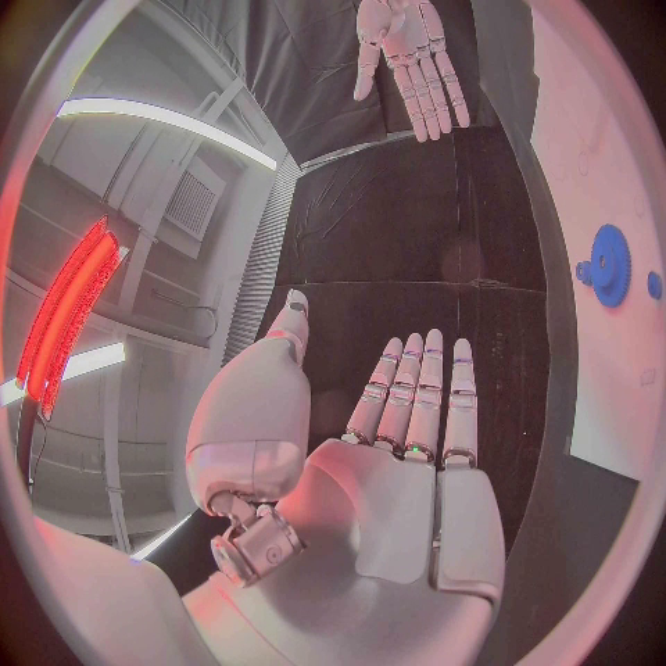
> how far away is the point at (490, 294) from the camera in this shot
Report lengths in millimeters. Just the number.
593
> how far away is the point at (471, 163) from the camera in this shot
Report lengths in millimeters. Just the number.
616
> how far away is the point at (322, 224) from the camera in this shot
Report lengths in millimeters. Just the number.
1007
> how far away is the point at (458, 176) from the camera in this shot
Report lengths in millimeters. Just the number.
645
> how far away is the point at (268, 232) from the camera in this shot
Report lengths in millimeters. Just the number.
1292
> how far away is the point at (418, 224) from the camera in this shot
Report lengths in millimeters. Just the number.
726
